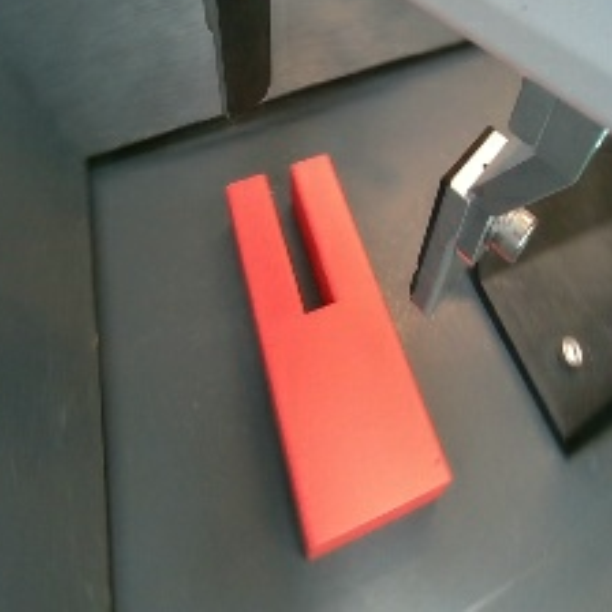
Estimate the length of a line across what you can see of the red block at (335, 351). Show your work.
Real size ≈ 6.2 cm
Edge pixels: (268, 372), (396, 332)
Apparent size = √((396 - 268)² + (372 - 332)²) = 134 px
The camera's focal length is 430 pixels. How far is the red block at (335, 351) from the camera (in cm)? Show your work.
Depth = focal length × real size / apparent size = 430 × 6.2 / 134 = 19.9 cm
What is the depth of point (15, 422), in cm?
17.3
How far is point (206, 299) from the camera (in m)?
0.24
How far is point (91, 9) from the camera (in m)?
0.27
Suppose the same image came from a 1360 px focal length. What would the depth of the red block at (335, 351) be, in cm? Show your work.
Depth = focal length × real size / apparent size = 1360 × 6.2 / 134 = 62.9 cm
